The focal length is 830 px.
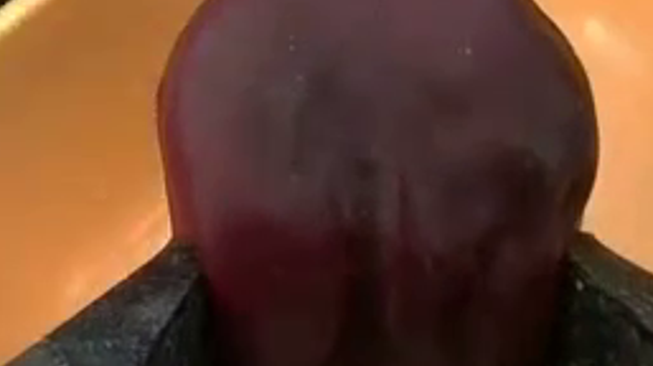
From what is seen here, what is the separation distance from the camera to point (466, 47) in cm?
8.7

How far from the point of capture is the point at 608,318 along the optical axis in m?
0.087

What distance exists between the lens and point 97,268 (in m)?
0.171

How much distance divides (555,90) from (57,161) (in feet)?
0.285

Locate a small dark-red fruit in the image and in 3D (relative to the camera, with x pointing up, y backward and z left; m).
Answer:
(374, 214), at (-0.003, -0.085, -0.005)

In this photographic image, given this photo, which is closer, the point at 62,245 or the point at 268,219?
the point at 268,219

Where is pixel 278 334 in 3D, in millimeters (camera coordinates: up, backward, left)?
(-16, -90, 5)

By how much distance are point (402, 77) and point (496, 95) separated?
1.0 cm

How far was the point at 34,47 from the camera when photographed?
4.52 inches

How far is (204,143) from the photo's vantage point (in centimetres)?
8.7

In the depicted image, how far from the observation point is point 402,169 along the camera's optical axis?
0.278 ft

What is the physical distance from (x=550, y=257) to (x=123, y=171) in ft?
0.304

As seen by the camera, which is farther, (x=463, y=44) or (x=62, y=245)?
(x=62, y=245)

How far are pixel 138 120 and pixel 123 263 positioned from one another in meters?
0.039

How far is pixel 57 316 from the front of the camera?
6.75 inches

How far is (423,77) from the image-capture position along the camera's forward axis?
0.281 feet

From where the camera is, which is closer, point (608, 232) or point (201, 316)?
point (201, 316)

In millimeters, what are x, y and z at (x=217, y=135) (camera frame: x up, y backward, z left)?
(5, -86, 12)
